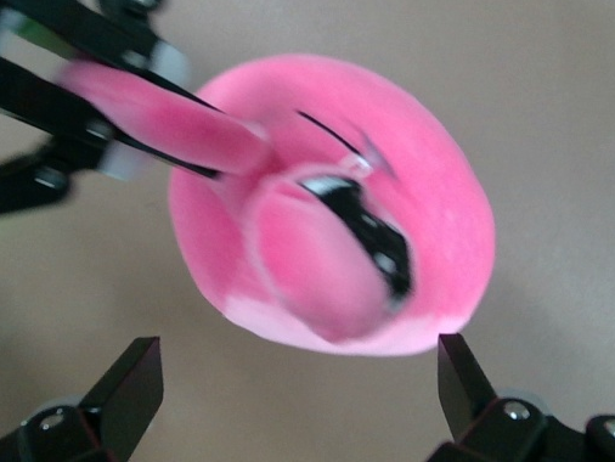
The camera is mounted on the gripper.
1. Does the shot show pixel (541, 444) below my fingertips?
yes
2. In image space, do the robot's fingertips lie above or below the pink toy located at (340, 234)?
below
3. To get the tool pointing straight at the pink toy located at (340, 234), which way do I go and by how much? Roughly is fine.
right: 1 centimeter, then up: 3 centimeters
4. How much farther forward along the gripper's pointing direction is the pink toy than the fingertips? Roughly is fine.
3 centimeters
